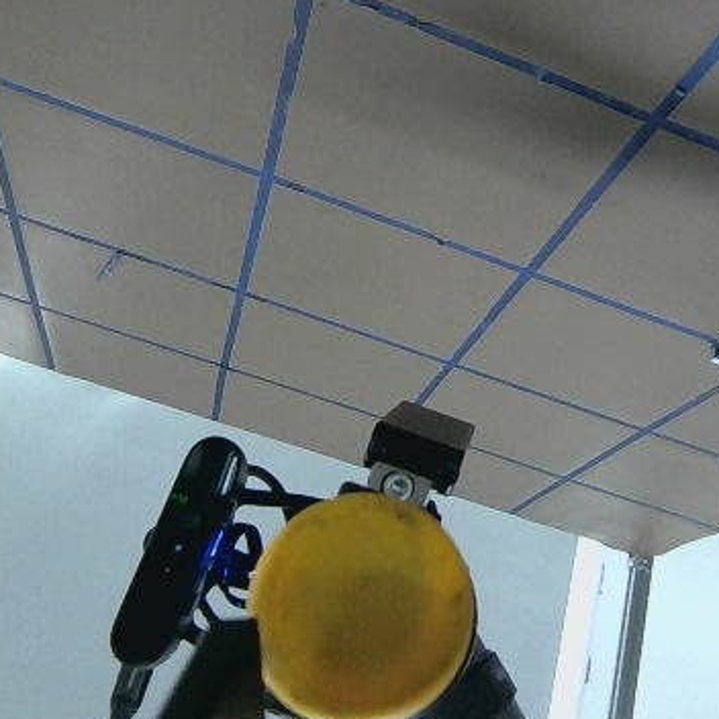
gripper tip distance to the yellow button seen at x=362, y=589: 4.2 centimetres.
